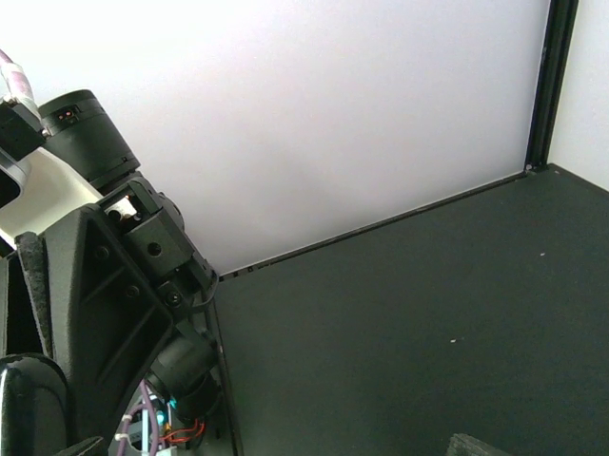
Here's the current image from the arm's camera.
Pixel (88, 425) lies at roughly 4.9 in from the camera.
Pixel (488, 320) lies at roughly 23.3 in from the camera.
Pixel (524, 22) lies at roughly 29.2 in from the camera.
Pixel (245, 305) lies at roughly 27.3 in from the camera.
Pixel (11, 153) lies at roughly 6.5 in from the camera.
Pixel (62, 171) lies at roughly 7.4 in from the camera.
